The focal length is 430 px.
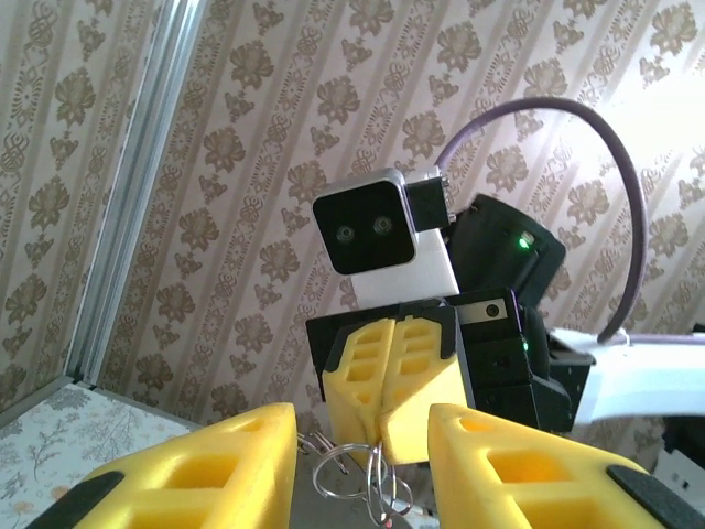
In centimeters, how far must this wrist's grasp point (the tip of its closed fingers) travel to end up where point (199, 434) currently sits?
3.5

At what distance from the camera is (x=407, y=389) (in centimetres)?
13.6

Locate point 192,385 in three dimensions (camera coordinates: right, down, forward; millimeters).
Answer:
(-290, 212, 754)

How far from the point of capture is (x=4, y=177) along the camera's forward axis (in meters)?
0.457

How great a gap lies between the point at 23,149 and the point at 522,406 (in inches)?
21.76

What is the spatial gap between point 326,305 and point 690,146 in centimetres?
61.8

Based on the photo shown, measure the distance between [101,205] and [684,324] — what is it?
954 mm

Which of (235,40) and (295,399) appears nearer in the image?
(235,40)

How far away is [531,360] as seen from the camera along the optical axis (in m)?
0.266

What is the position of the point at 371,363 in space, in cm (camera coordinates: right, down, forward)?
(0.6, 3.5, 15.6)

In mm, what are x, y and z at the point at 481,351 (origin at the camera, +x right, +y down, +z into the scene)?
(58, 39, 196)

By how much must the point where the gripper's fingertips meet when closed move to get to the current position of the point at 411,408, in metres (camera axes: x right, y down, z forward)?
(0.015, 0.009, 0.036)

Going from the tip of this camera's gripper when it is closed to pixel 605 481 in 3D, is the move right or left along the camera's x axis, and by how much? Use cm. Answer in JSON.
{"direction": "right", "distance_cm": 3.3}

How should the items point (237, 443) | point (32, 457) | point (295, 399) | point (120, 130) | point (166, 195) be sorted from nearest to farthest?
point (237, 443) < point (32, 457) < point (120, 130) < point (166, 195) < point (295, 399)

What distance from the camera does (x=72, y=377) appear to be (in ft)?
2.343

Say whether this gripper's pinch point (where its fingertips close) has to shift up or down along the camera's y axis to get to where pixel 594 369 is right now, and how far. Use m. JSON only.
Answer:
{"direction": "down", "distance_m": 0.040}

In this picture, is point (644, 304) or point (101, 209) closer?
point (101, 209)

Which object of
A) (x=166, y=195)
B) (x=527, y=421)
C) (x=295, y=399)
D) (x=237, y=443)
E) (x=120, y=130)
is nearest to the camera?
(x=237, y=443)

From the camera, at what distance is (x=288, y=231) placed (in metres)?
0.696

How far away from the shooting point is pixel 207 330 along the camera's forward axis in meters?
0.733

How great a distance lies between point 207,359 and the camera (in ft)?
2.440

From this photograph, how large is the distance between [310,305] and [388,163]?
26.4 centimetres

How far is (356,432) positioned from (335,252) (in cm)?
9.0

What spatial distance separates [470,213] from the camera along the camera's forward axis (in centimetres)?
27.4

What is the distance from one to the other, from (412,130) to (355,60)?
0.135 meters

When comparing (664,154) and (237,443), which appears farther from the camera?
(664,154)

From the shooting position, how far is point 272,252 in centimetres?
70.3
